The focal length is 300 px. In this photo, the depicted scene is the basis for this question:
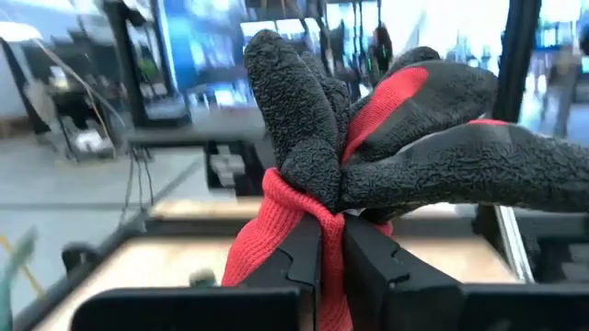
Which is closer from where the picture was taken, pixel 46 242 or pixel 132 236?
pixel 132 236

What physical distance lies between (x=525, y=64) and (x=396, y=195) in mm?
523

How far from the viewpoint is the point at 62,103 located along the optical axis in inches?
155.38

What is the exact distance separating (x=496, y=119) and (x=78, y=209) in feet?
10.612

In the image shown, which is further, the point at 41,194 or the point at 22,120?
the point at 22,120

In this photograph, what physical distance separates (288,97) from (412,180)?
4.8cm

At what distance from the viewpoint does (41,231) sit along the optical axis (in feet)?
7.723

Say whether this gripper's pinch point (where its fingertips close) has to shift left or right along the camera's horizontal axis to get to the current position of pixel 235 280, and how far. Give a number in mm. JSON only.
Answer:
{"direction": "left", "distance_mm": 31}

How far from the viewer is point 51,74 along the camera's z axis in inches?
150.37

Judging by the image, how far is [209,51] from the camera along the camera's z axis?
3.290 ft

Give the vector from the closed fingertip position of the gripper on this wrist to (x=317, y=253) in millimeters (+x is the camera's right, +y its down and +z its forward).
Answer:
(-5, 1, -38)

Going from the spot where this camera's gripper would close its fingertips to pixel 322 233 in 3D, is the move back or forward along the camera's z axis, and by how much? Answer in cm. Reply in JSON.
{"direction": "back", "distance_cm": 2.2}

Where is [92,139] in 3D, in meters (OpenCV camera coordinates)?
(-2.825, -0.402, 4.077)

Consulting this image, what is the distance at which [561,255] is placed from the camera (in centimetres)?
55.4

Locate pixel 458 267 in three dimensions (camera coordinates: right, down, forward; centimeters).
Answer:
(27.3, 16.7, 49.9)

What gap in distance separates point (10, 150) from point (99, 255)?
231.72 inches

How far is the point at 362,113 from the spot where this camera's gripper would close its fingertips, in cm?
4.3

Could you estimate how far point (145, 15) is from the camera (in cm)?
92.5

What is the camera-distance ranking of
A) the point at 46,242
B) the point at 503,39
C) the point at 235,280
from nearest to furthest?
the point at 235,280 < the point at 503,39 < the point at 46,242

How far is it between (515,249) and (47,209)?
11.438 ft

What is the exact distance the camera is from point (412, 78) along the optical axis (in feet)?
0.361

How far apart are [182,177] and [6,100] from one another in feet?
10.987

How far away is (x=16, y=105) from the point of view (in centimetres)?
434.8

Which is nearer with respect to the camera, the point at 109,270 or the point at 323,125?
the point at 323,125

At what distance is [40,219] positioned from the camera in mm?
2539

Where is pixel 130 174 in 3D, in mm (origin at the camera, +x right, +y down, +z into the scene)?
(-1939, 68, 3444)

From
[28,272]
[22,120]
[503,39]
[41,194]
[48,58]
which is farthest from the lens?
[22,120]
